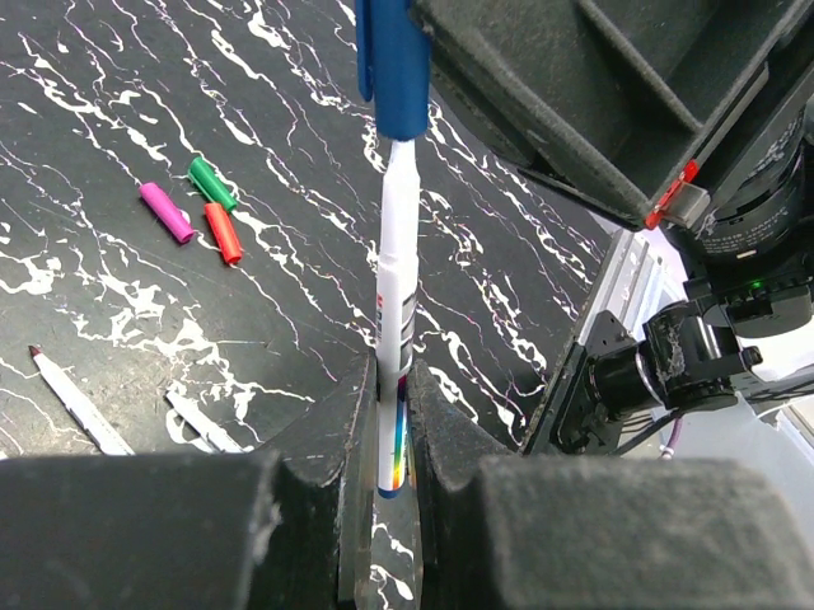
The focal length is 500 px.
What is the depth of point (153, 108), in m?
0.351
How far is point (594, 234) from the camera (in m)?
0.633
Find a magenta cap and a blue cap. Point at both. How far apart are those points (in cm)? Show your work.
Magenta cap: pixel (150, 191), depth ~ 31.4 cm
Blue cap: pixel (391, 45), depth ~ 8.9 cm
Gap in the image plane ~ 15.8 cm
Depth gap = 31.4 - 8.9 = 22.5 cm
Total distance = sqrt(gap in the image plane**2 + depth gap**2) = sqrt(15.8**2 + 22.5**2) = 27.5 cm
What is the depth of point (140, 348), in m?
0.283
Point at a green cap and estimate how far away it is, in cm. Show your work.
Location: (201, 174)
Edge pixels: (191, 164), (232, 209)
Size in the image = sqrt((232 - 191)**2 + (209 - 164)**2) = 61 px
Physical size ~ 4.1 cm
Distance from the camera = focal length * physical size / size in the image = 500 * 4.1 / 61 = 33.6 cm
